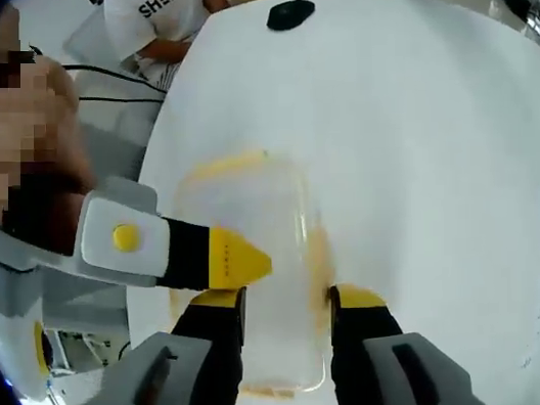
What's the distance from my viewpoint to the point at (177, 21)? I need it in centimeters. 46.9
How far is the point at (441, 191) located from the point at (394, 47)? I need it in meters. 0.211
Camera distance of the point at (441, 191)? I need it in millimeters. 160
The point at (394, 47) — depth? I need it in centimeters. 20.6
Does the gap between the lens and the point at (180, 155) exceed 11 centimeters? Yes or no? yes
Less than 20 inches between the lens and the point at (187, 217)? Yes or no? yes
